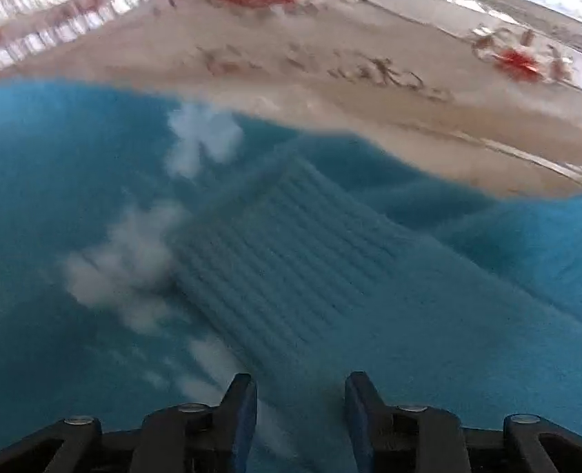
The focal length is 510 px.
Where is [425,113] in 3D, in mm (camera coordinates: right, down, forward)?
(93, -86, 344)

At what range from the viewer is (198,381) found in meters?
0.174

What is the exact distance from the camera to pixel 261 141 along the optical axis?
0.853 ft

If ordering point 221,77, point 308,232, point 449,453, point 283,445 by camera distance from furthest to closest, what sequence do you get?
point 221,77 > point 308,232 > point 283,445 > point 449,453

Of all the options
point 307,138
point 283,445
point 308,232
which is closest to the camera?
point 283,445

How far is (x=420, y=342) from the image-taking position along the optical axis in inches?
7.18

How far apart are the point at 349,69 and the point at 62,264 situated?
0.278 meters

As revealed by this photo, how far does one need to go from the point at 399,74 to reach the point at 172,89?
0.182 m

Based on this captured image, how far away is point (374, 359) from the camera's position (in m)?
0.178

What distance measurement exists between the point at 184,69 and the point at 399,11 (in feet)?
0.799

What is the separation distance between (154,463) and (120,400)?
10.2 cm

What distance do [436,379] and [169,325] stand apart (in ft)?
0.328

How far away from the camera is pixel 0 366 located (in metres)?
0.153

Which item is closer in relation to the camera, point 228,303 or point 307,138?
point 228,303

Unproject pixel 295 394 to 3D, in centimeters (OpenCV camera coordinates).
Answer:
(0.1, 5.4, 17.1)

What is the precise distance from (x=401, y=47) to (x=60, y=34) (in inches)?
12.18

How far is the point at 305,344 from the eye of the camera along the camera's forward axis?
18.2 cm

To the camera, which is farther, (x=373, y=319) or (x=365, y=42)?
(x=365, y=42)

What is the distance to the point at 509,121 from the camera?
1.159 ft

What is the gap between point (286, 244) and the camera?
0.690 feet

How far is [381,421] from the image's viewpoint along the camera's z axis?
95mm

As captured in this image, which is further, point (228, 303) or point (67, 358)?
point (228, 303)

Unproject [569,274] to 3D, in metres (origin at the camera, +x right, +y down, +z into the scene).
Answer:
(0.125, 0.016, 0.207)
